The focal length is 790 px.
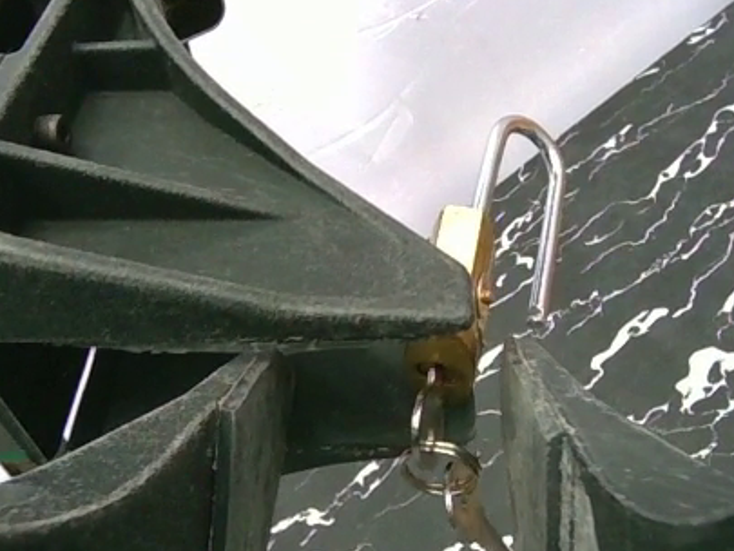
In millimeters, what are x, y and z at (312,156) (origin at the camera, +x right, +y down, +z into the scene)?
(-40, -89, 596)

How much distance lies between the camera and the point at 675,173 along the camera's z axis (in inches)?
19.37

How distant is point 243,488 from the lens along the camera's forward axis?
0.117 m

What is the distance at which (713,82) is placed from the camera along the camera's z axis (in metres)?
0.537

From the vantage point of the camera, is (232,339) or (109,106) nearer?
(232,339)

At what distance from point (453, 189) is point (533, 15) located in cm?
15.1

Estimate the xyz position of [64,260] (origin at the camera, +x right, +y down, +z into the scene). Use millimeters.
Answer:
(-43, -2, 116)

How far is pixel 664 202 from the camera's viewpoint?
480 millimetres

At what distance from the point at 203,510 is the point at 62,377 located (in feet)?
0.224

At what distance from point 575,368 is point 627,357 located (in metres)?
0.030

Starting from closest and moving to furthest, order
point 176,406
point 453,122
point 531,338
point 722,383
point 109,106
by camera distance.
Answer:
point 176,406 < point 109,106 < point 722,383 < point 531,338 < point 453,122

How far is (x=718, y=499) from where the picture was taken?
6.9 cm

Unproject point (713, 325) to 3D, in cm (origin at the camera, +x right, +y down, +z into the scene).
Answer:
(18.0, 2.6, 39.3)

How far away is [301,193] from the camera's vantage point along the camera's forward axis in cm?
14.0

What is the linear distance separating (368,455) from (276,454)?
18 mm

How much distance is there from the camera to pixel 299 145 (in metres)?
0.590

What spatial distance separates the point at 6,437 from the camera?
0.146m

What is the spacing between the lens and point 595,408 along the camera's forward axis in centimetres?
10.3

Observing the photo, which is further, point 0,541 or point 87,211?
point 87,211

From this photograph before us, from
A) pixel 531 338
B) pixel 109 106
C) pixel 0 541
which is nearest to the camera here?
pixel 0 541

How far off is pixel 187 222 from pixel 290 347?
0.029 metres

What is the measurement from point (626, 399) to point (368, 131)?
0.301 m

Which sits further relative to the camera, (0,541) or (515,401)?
(515,401)
